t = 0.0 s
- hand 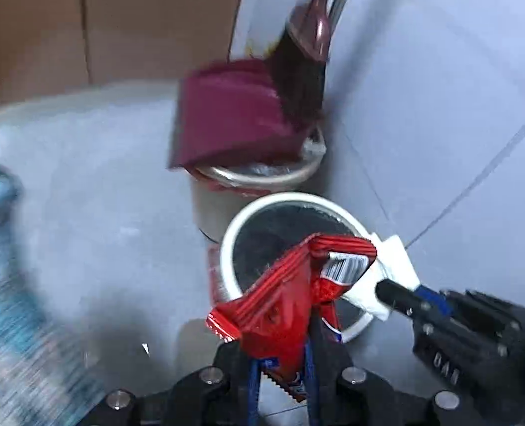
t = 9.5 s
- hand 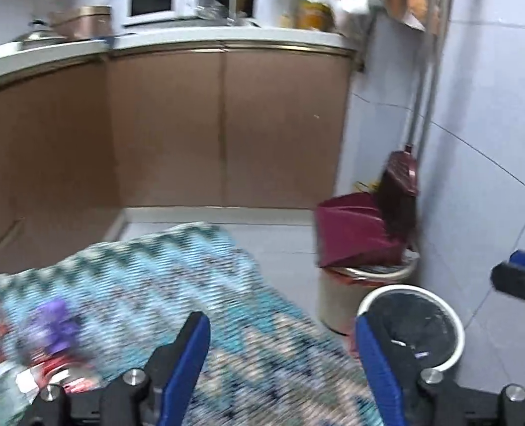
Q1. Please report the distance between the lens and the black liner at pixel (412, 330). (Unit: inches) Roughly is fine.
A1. 26 inches.

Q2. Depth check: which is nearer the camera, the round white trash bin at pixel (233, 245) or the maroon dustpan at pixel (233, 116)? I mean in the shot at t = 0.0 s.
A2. The round white trash bin.

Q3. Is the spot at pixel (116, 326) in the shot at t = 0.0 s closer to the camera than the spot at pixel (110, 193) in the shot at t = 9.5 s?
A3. Yes.

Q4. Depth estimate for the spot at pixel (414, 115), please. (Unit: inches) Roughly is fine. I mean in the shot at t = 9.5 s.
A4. 24 inches.

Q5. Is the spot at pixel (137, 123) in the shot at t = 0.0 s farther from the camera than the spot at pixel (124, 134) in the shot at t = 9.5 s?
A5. No.

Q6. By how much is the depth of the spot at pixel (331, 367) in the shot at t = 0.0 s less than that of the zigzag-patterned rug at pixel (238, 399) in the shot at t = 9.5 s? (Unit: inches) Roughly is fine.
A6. 6 inches.

